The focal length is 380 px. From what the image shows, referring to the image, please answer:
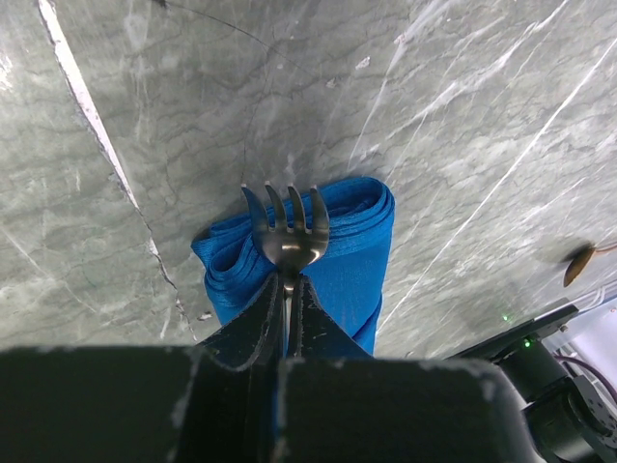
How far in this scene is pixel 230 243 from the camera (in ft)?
0.468

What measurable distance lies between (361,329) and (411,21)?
14.8cm

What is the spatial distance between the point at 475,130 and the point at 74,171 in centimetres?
15.2

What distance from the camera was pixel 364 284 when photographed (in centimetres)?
18.0

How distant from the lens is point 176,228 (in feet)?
0.442

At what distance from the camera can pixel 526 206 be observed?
236mm

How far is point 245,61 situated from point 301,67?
0.017m

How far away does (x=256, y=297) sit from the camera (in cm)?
11.2

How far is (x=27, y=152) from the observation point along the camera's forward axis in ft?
0.316

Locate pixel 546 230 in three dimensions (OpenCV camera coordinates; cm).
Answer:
(17.8, -0.1, 28.0)

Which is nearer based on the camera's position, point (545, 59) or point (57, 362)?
point (57, 362)

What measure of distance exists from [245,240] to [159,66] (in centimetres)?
6.7

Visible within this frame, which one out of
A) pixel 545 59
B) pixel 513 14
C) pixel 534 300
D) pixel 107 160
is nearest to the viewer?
pixel 107 160

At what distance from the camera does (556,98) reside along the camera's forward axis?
170 mm

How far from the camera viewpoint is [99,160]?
0.347 feet

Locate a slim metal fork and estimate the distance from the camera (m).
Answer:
(287, 233), 0.131 m

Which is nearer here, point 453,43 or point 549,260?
point 453,43

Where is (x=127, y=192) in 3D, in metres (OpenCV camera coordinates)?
(-0.056, -0.012, 0.117)
